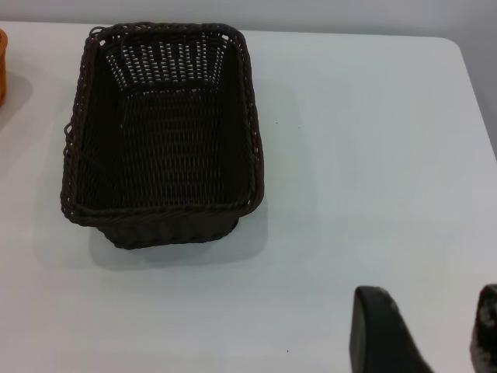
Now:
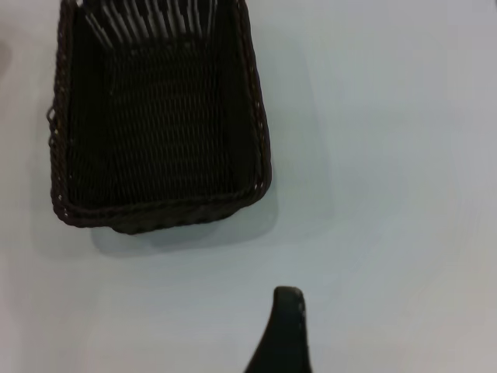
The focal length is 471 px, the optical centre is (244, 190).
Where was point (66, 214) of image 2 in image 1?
[72, 213]
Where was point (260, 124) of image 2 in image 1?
[256, 149]
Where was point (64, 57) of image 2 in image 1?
[84, 85]
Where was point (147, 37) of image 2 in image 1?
[158, 81]
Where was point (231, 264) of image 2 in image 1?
[221, 281]
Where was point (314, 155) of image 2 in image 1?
[303, 189]
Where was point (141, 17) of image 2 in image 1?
[155, 62]
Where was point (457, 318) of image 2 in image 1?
[435, 342]
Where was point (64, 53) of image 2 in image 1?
[85, 81]
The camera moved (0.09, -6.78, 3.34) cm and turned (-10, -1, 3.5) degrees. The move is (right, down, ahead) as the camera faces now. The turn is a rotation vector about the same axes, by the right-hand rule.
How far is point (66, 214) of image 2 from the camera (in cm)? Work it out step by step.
Same point in image 1: (72, 213)
Lens distortion: small
With the camera's turn undone = (72, 213) rotated by (10, 1, -3.5) degrees = (80, 141)
Shift in y = 141 − 214 = -73 px
Pixels from centre = 141 − 190 = -49 px
Depth = (focal length × move down − pixels from centre × move ahead) ÷ shift = (471 × (-6.78) − (-49) × 3.34) ÷ (-73) = (-3193.38 − (-163.66)) ÷ (-73) = -3029.72 ÷ (-73) = 41.5 cm
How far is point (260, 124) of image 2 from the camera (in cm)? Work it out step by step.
Same point in image 1: (256, 149)
Lens distortion: small
With the camera's turn undone = (256, 149) rotated by (10, 1, -3.5) degrees = (260, 63)
Shift in y = 63 − 124 = -61 px
Pixels from centre = 63 − 190 = -127 px
Depth = (focal length × move down − pixels from centre × move ahead) ÷ shift = (471 × (-6.78) − (-127) × 3.34) ÷ (-61) = (-3193.38 − (-424.18)) ÷ (-61) = -2769.2 ÷ (-61) = 45.4 cm
